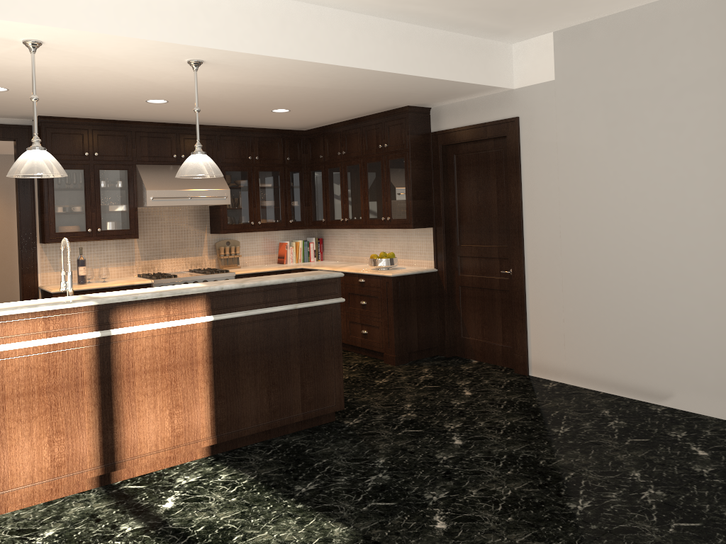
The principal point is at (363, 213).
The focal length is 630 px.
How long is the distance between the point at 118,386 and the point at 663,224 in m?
3.87

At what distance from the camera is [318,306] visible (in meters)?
4.45

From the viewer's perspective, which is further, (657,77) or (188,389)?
(657,77)

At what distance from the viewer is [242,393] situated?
4085 millimetres

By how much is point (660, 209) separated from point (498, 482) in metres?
2.40

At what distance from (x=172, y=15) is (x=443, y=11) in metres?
1.98

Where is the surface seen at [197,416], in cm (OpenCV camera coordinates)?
(-103, 127, 390)

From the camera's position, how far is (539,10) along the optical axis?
15.5 feet

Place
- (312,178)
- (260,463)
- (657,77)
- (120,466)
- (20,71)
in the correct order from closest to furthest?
1. (120,466)
2. (260,463)
3. (20,71)
4. (657,77)
5. (312,178)

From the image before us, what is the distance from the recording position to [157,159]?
680cm

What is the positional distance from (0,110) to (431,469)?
4.95m

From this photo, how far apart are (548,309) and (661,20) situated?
97.6 inches

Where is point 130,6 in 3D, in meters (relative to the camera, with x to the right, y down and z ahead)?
(-1.34, -1.20, 3.63)

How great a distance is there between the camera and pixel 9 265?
929cm

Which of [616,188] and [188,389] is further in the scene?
[616,188]

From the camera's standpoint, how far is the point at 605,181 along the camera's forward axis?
16.3 ft

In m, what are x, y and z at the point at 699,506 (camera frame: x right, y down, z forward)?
(1.67, 1.46, 3.11)

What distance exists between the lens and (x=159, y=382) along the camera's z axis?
12.3ft

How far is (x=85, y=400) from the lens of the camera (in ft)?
11.5

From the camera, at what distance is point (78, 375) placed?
3.49 meters

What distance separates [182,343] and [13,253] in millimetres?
6843

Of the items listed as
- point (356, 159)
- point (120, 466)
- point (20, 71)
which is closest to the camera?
point (120, 466)
